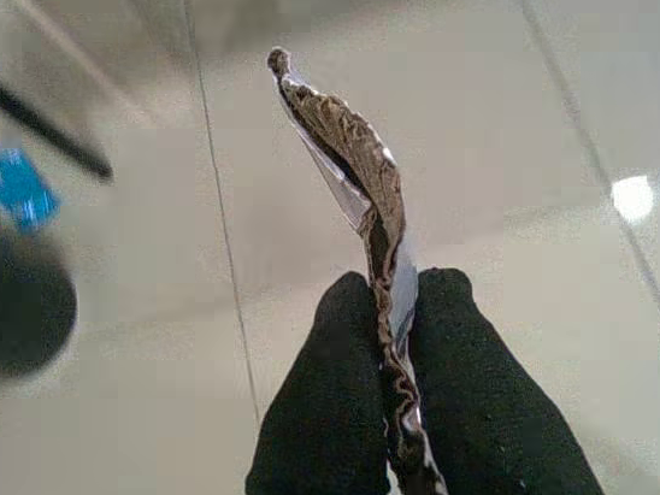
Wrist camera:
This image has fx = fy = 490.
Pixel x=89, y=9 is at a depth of 90 centimetres.
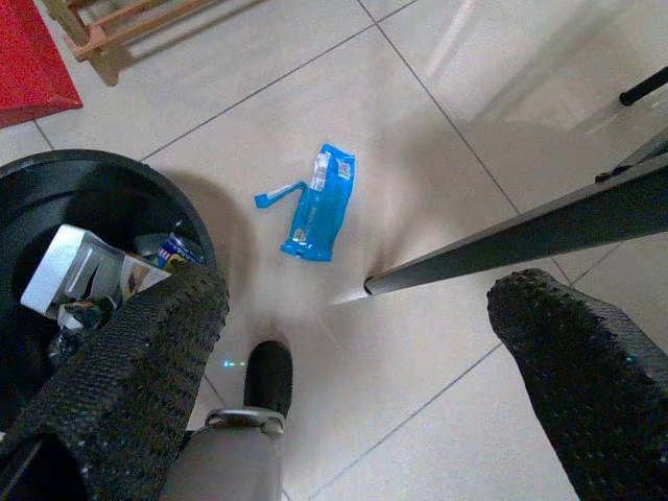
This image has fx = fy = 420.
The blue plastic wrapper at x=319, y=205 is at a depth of 65 centimetres.
